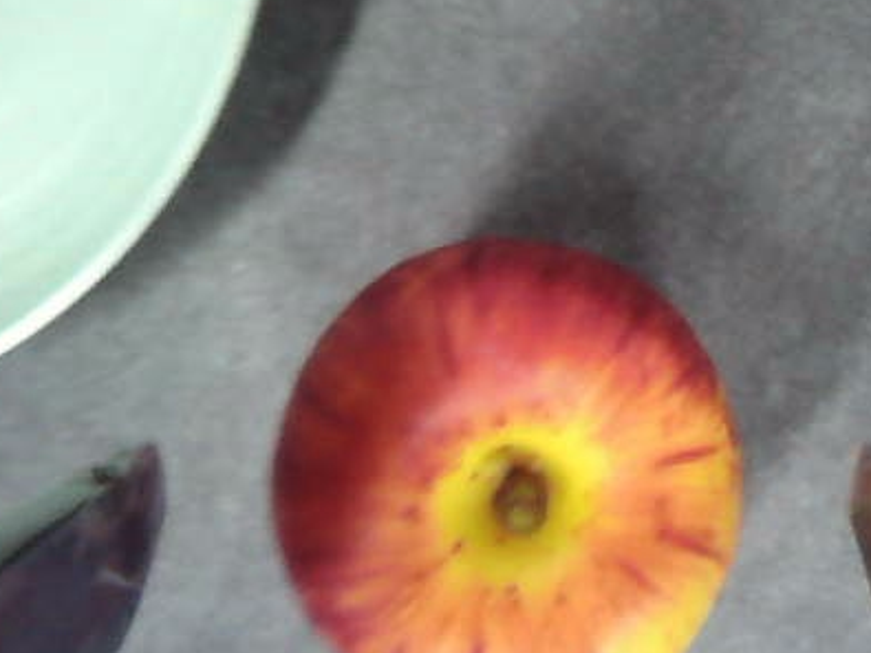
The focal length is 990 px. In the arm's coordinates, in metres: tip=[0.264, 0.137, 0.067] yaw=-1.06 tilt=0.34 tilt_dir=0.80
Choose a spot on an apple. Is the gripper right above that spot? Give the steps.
Apple: at (508, 486)
Going straight down, the gripper lands at: (513, 470)
Offset right in the image ≈ -0.001 m
Offset up in the image ≈ -0.003 m
Image right, in the arm's axes = (cos(yaw), sin(yaw)) = (cos(-1.06), sin(-1.06)) = (0.489, -0.872)
Image up, in the arm's axes = (-sin(yaw), cos(yaw)) = (0.872, 0.489)
Move = offset right × image right + offset up × image up = -0.001 × (0.489, -0.872) + (-0.003) × (0.872, 0.489) = (-0.003, -0.001) m
New position = tip + move = (0.264, 0.137) + (-0.003, -0.001) = (0.261, 0.136) m
Length of the move = √((-0.003)² + (-0.001)²) = 0.003 m
Lined up (within 0.02 m)? 0.003 < 0.02, so yes
